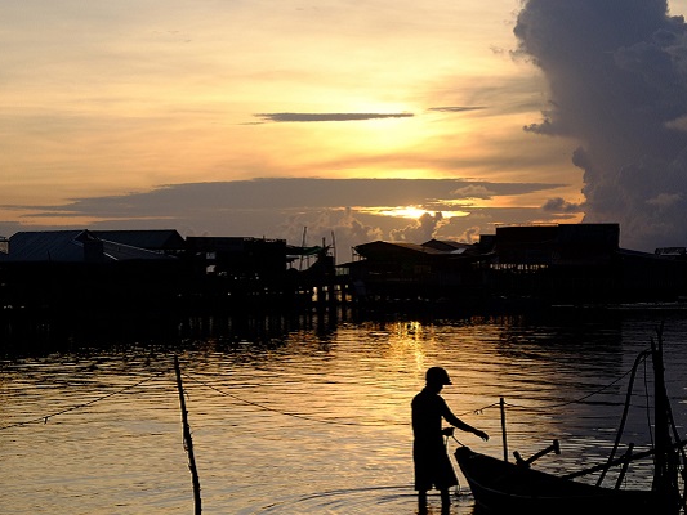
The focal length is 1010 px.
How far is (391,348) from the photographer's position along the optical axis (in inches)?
2395

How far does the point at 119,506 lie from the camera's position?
61.5ft

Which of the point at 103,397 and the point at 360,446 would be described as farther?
the point at 103,397

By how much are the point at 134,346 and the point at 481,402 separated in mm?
31635

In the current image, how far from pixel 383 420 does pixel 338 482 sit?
29.3 ft

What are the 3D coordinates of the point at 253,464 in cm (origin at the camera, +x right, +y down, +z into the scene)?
(-203, 466, 2269)

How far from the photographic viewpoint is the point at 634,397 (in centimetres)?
3599

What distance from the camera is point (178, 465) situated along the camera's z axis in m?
22.6

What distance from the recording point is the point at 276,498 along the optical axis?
19.2 metres

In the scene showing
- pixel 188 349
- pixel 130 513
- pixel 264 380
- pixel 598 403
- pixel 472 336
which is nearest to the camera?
pixel 130 513

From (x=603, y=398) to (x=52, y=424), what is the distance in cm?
1854

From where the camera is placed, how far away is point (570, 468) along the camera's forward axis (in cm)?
2203

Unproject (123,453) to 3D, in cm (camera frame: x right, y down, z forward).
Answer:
(-526, 469, 2407)

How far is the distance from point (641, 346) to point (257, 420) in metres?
39.3

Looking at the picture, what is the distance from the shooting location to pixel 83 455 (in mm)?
23935

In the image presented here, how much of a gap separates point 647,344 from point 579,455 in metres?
41.5

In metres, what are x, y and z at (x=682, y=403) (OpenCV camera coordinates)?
(11.56, 4.99, 34.26)

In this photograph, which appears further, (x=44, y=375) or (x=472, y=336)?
(x=472, y=336)

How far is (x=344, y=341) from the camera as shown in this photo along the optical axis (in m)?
65.9

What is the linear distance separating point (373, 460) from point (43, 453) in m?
7.97

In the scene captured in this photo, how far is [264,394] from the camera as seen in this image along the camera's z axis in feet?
120

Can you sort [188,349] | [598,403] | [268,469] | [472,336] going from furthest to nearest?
[472,336] > [188,349] > [598,403] > [268,469]

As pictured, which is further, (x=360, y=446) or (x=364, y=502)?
(x=360, y=446)
